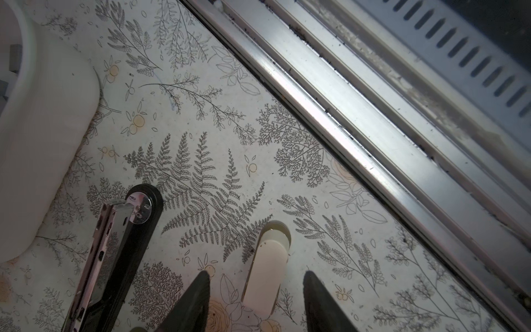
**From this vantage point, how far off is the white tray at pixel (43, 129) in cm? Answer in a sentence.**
The camera is 15.3 centimeters from the white tray at pixel (43, 129).

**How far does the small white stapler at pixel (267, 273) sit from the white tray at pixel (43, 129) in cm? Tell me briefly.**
Roughly 21.1 centimeters in a straight line.

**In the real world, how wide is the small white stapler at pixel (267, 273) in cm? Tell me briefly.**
About 2.4 centimeters, judging by the image.

